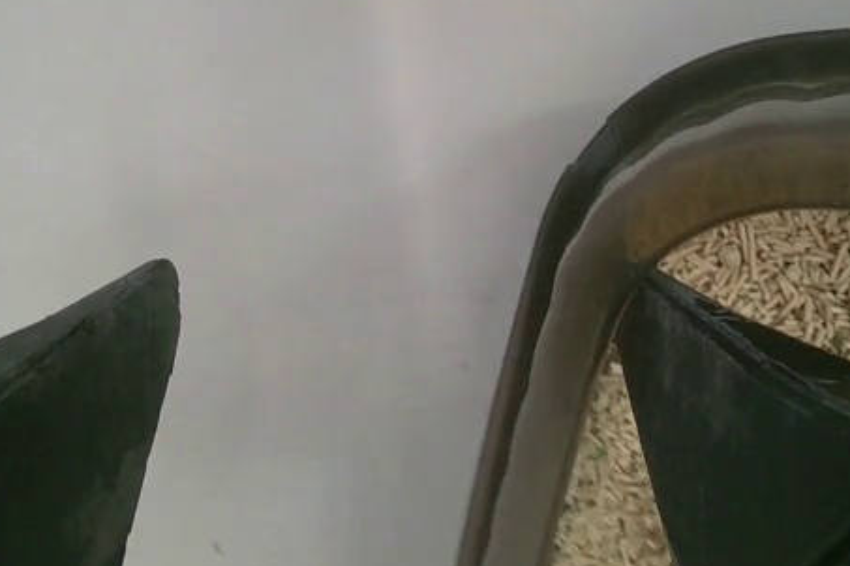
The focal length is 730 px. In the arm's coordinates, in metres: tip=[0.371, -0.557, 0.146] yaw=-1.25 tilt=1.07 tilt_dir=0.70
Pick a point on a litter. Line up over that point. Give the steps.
Litter: at (811, 272)
Where the gripper would land: (585, 264)
Offset right in the picture: about 0.069 m
Offset up in the picture: about -0.001 m
Picture right, in the arm's axes = (cos(yaw), sin(yaw)) = (cos(-1.25), sin(-1.25)) = (0.315, -0.949)
Picture up, in the arm's axes = (-sin(yaw), cos(yaw)) = (0.949, 0.315)
Move = offset right * picture right + offset up * picture up = 0.069 * (0.315, -0.949) + (-0.001) * (0.949, 0.315) = (0.021, -0.066) m
New position = tip + move = (0.371, -0.557) + (0.021, -0.066) = (0.392, -0.623) m
Length of the move = sqrt(0.021^2 + (-0.066)^2) = 0.069 m
Already lined up (within 0.02 m)? 0.069 >= 0.02, so no
